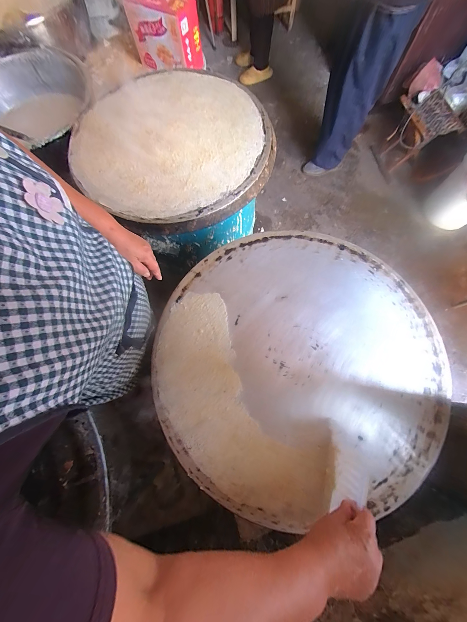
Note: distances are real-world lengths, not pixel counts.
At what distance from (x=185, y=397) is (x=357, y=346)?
0.39 m

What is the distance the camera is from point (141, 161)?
27.13 inches

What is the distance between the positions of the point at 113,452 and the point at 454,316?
5.583ft

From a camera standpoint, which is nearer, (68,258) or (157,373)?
(68,258)

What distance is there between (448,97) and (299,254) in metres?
1.75

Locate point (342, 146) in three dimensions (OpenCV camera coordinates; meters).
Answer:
(0.638, -0.968, 1.353)

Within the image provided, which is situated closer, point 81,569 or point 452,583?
point 81,569

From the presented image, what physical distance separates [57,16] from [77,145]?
0.82 meters

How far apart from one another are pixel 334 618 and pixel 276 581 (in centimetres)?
44.1

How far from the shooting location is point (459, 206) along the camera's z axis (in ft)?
4.18

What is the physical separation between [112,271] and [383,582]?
0.81m

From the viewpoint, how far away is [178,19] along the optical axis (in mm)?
919

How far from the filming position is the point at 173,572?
0.21 metres

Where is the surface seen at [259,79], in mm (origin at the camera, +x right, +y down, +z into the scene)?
(214, -1891, 1878)

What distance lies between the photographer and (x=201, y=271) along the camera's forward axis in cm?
57.1

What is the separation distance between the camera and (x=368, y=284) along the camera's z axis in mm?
545

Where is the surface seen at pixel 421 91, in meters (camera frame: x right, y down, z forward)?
(1.073, -1.256, 1.318)

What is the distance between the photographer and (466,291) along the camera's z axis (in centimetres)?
128.0

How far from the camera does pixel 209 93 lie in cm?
75.6

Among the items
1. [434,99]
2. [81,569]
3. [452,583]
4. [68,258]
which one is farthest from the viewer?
[434,99]

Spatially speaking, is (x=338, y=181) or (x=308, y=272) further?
(x=338, y=181)

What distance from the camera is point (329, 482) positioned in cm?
42.0

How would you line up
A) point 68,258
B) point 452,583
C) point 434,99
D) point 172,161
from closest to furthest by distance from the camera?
1. point 68,258
2. point 452,583
3. point 172,161
4. point 434,99
